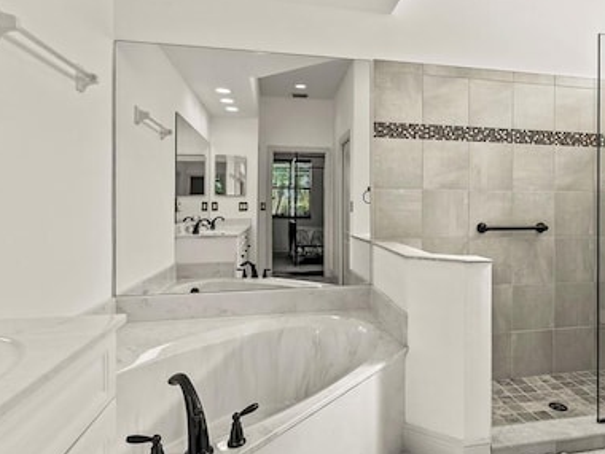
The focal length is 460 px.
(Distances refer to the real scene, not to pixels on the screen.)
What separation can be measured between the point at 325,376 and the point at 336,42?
5.91 feet

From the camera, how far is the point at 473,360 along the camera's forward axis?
1853 millimetres

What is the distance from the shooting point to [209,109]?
2664 millimetres

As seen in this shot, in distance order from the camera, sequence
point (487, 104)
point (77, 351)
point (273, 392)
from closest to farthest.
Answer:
point (77, 351), point (273, 392), point (487, 104)

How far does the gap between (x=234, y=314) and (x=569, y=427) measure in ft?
5.87

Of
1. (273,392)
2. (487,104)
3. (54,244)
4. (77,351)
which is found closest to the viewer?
(77,351)

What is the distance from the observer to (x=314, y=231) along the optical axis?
9.04ft

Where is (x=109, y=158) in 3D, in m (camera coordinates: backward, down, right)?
(-2.44, -0.35, -0.93)

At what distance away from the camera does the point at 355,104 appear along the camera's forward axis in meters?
2.63

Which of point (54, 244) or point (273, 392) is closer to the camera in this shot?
point (54, 244)

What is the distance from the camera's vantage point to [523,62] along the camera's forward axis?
8.90ft

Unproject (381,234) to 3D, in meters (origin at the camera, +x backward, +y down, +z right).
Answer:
(-2.69, 0.04, 0.48)

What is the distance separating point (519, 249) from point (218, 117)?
1.99m

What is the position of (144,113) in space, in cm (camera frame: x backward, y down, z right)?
(-256, -60, -81)

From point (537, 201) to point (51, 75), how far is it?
2.62 m

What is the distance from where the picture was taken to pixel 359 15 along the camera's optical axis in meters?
2.59

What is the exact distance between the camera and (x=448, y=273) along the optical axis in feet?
6.16

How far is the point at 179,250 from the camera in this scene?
2.67 m

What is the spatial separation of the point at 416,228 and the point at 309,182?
27.3 inches

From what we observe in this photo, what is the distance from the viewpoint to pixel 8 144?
63.2 inches

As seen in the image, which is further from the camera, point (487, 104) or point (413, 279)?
point (487, 104)

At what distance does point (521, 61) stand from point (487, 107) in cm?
39

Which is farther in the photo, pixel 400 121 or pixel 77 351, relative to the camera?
pixel 400 121
